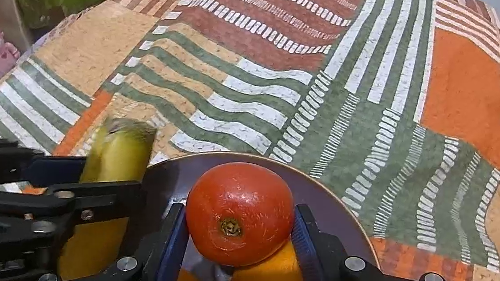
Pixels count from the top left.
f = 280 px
Which of the banana or the red-orange tomato at (239,207) would come nearer the other if slid rightward in the camera's view?
Answer:
the banana
Treating the image as a 2D array with row 0 at the bottom, is the red-orange tomato at (239,207) in a higher-numbered row than the banana?
Answer:
no
If I flick the banana sideways toward whichever left-or-right border of the image is closest, does it go left or right?
Answer:
left
If a scanner read this picture from top to bottom, which of the banana or the red-orange tomato at (239,207) would get scanned last?
Answer:
the red-orange tomato
